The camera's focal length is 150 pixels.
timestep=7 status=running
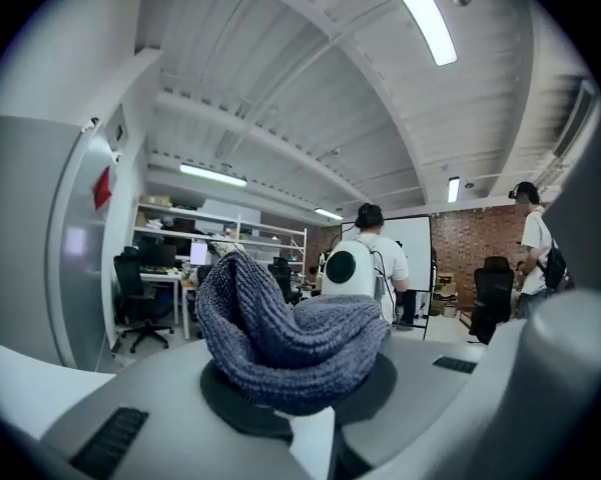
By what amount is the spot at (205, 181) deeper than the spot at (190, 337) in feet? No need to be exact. About 5 feet further away.
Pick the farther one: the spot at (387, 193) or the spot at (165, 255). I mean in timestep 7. The spot at (387, 193), it's more distant.
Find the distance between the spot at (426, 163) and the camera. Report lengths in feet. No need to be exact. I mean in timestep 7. 7 feet or so.
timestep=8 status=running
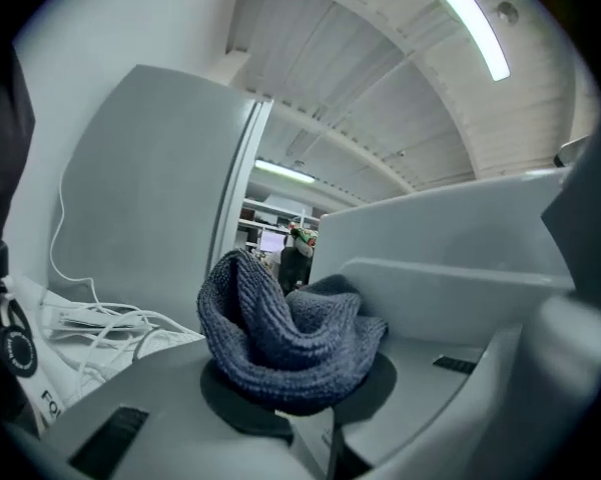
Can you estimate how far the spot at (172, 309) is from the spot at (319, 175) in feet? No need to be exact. That's roughly 12 feet.
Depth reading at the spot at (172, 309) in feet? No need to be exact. The camera is 1 foot from the spot at (172, 309).
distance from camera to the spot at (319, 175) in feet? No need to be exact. About 12 feet from the camera.
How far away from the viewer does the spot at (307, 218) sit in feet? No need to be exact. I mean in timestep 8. 12 feet from the camera.
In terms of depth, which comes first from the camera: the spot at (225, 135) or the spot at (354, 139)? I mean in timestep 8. The spot at (225, 135), I think.
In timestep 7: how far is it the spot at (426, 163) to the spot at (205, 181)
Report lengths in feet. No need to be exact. Approximately 15 feet.
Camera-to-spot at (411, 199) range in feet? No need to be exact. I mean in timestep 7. It's 12 feet away.
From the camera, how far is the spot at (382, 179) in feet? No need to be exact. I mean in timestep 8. I'd say 10 feet.
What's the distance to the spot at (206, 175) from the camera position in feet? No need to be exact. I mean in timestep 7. Looks like 7 feet.
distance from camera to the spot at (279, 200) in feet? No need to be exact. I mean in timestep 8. Estimated at 14 feet.
